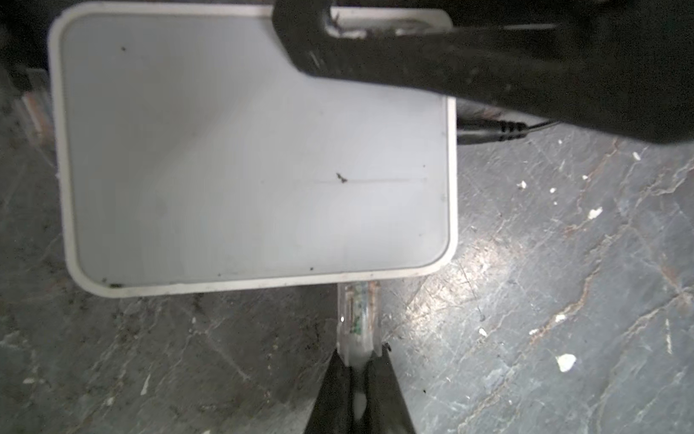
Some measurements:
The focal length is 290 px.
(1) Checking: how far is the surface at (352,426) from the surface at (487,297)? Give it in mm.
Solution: 63 mm
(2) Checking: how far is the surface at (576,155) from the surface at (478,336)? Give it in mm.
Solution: 74 mm
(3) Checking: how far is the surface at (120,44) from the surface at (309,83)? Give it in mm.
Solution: 49 mm
